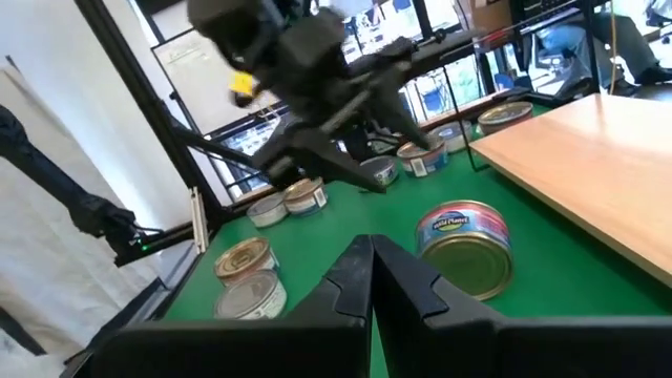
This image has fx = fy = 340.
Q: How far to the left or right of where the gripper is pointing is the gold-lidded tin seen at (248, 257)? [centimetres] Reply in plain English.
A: The arm's lateral step to align the jaws with the gold-lidded tin seen at (248, 257) is 13.9 centimetres left.
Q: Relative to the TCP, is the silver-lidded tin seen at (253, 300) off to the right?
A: Nope
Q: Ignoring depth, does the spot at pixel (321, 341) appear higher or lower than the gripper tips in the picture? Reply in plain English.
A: In the picture, the spot at pixel (321, 341) appears lower than the gripper tips.
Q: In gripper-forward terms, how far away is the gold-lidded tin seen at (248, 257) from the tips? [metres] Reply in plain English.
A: The forward offset of the gold-lidded tin seen at (248, 257) from the gripper's fingertips along the gripper's axis is 0.312 metres.
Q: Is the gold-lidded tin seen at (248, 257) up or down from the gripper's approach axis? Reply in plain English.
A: For pointing at the gold-lidded tin seen at (248, 257), the required vertical shift in the end effector's frame is down.
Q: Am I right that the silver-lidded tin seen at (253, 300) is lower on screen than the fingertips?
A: Yep.
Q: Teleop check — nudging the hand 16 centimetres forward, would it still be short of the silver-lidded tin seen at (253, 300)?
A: Yep
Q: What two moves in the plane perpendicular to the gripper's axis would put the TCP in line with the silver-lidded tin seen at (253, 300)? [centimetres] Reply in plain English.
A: In the gripper frame, pointing the fingers straight at the silver-lidded tin seen at (253, 300) calls for a shift of 11.1 centimetres left and 20.0 centimetres down.
